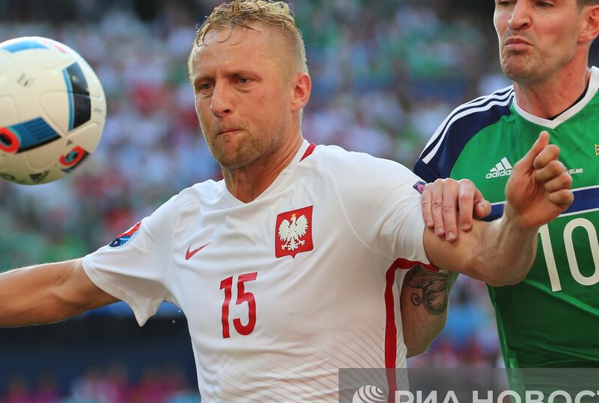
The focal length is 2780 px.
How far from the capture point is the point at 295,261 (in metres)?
9.39

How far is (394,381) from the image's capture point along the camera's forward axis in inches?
374

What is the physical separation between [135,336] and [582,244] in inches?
1108

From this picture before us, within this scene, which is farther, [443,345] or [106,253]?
[443,345]

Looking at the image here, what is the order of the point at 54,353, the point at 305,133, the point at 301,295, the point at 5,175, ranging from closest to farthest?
the point at 301,295
the point at 5,175
the point at 54,353
the point at 305,133

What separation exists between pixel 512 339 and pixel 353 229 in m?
1.05

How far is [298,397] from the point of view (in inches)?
363

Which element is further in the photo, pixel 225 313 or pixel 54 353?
pixel 54 353

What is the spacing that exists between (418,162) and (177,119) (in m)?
35.3

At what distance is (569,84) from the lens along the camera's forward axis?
34.0ft

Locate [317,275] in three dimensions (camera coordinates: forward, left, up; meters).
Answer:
(9.29, -0.06, -0.25)

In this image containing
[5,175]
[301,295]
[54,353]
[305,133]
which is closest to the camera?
[301,295]

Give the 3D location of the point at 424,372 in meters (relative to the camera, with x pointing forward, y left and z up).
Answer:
(12.01, -0.54, -0.74)

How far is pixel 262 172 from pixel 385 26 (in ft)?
141

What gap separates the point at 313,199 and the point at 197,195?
0.88 m

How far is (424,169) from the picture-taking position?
10.7 metres

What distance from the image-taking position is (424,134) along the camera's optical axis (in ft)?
157

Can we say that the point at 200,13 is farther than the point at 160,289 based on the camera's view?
Yes

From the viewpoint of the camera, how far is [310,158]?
9836mm

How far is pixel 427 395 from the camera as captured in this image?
1071 centimetres

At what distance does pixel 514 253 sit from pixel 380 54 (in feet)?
141

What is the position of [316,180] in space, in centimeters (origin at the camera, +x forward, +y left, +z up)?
(966, -6, 7)

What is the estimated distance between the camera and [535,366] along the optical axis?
9.98m
